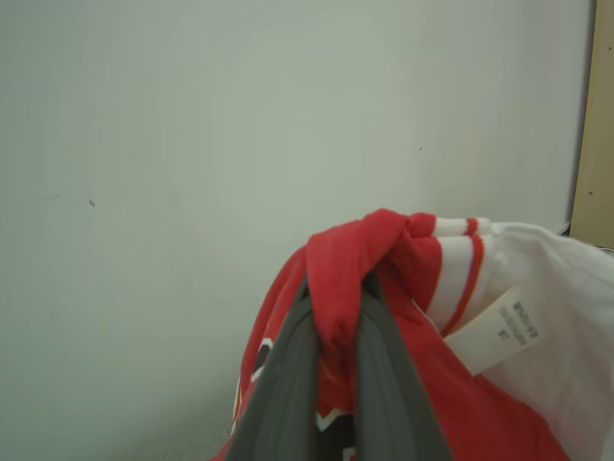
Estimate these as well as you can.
> Is it the case that the spot at 201,369 is closer to the camera than the spot at 586,152?
yes
> What's the depth to the spot at 149,75?
It's about 0.396 m away.
> Tell me how far into the scene the spot at 69,176 sits, measured from the camera.
0.368 m or so.
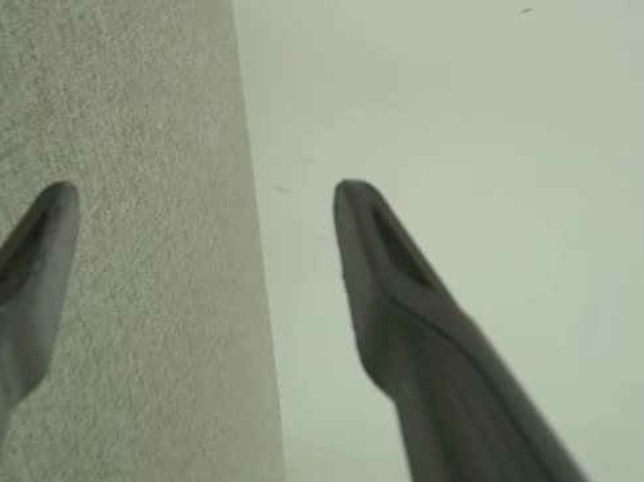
> Is it the case that the spot at 140,36 is closer to the camera than the spot at 614,299?
yes
> What's the depth to the spot at 97,308?
It's about 0.196 m away.
> Tell me how far into the scene the spot at 70,74 sits, measured from the camera.
0.168 m or so.
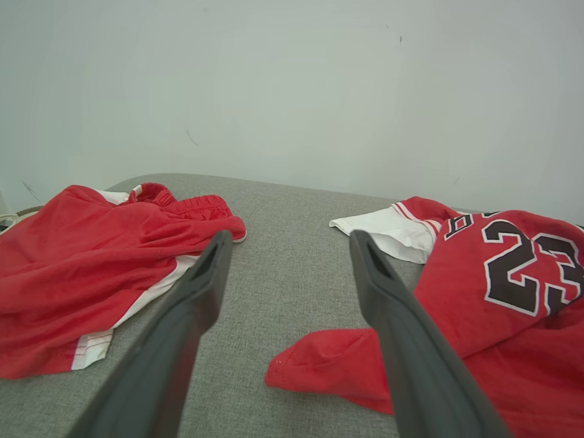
> Is it the case that the spot at 106,258 is closer to the camera than the spot at 48,101?
yes
> What's the depth to the spot at 52,227?
It's about 0.301 m away.
> Tell me how far into the scene the spot at 61,24 sits, measured from the camera.
0.546 m or so.
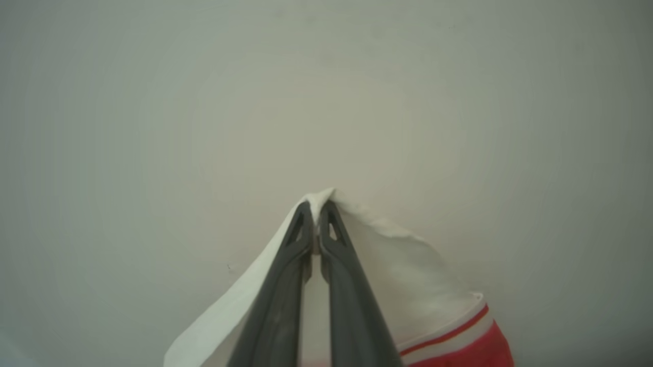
> What's the depth to the spot at 548,78?
It's about 0.214 m away.
> Tell me how far into the scene the spot at 410,15 sits, measured from the camera.
0.211 m or so.
